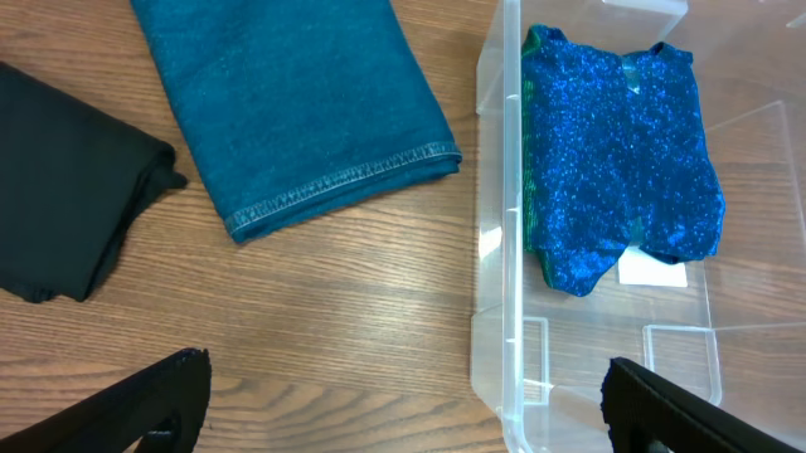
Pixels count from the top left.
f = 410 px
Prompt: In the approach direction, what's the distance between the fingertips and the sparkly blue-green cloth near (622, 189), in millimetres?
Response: 297 mm

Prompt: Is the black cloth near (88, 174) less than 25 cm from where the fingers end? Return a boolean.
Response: False

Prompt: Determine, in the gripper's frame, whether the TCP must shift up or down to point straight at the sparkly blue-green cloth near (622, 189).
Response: Down

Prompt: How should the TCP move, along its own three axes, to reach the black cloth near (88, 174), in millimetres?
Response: 247 mm to the left; 30 mm down; 232 mm forward

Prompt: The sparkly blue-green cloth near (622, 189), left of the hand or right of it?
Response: Right

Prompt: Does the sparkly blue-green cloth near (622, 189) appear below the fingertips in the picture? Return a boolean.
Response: False

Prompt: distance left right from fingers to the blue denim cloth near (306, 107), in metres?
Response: 0.082 m to the left

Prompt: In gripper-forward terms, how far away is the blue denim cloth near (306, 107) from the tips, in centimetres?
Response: 27.9 cm

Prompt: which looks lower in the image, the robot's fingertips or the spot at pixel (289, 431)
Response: The spot at pixel (289, 431)

